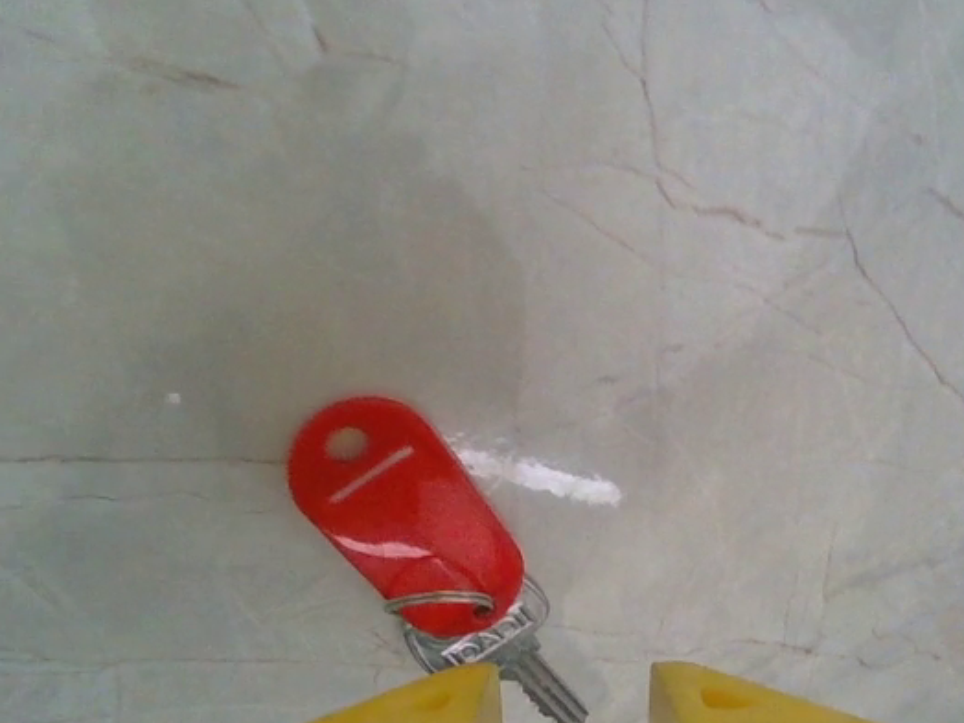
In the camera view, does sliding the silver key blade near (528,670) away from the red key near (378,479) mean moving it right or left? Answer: right
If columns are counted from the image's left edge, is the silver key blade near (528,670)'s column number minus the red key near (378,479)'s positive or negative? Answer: positive
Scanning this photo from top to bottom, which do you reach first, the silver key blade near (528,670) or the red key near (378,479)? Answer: the red key
